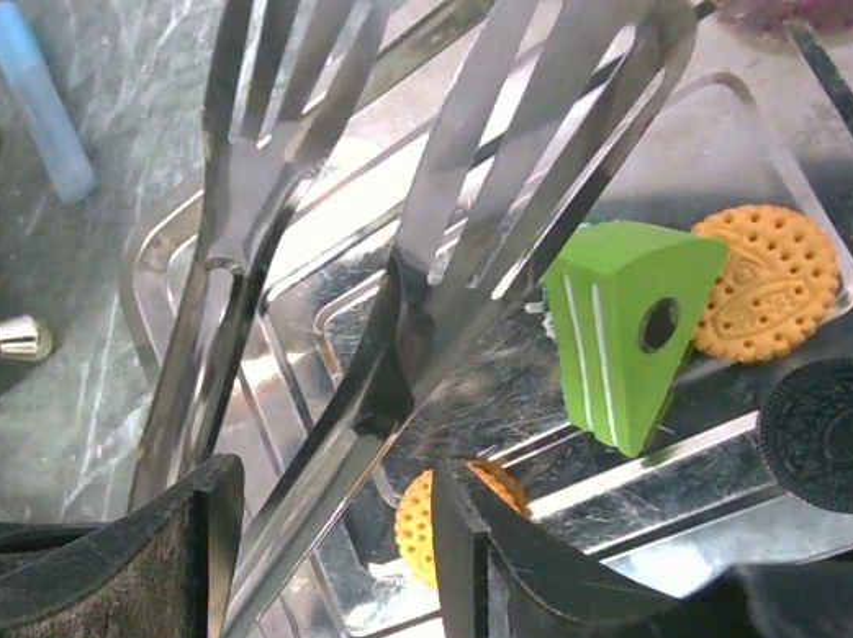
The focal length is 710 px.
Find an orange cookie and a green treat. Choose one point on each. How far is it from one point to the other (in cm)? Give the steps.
Orange cookie: at (771, 298), depth ≈ 21.3 cm
Green treat: at (632, 274), depth ≈ 19.4 cm
Gap across the image ≈ 5.0 cm
Depth gap = 21.3 - 19.4 = 1.9 cm
Total distance = sqrt(gap across the image^2 + depth gap^2) = sqrt(5.0^2 + 1.9^2) = 5.3 cm
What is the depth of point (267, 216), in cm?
16.1
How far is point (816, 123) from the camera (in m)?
0.218
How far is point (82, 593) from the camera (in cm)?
7.6
